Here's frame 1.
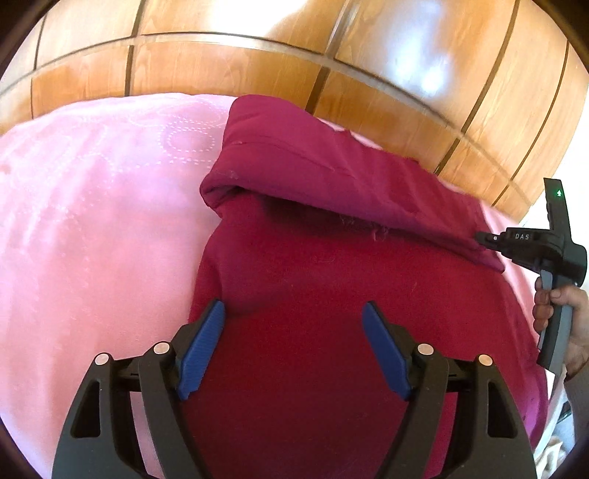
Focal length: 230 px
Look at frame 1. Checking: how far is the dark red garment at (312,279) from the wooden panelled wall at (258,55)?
Roughly 425 mm.
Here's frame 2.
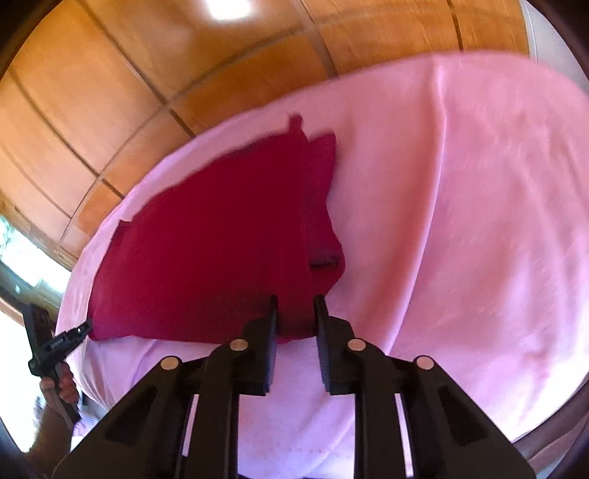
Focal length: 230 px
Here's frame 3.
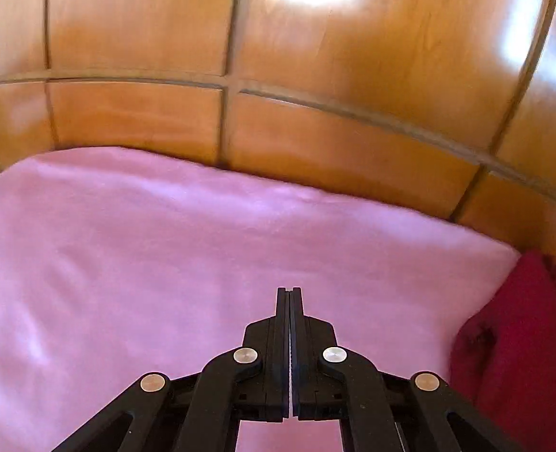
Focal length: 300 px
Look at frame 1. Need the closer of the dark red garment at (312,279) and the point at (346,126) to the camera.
The dark red garment at (312,279).
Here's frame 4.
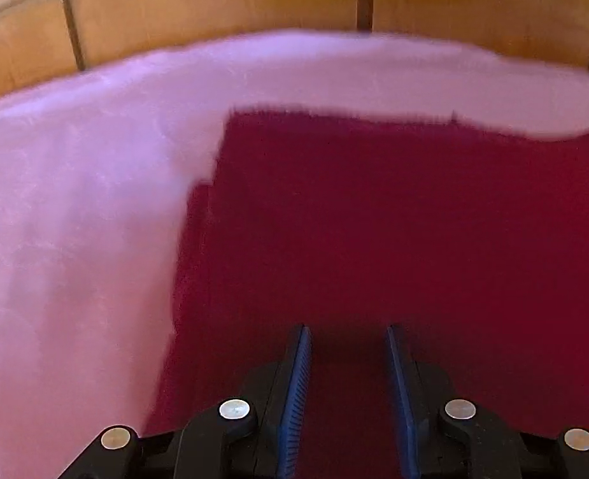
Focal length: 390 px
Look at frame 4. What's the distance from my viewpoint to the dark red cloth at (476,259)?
Roughly 158 mm.
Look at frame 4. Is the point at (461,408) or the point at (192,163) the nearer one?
The point at (461,408).
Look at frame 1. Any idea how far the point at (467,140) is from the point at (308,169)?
Roughly 608 mm.
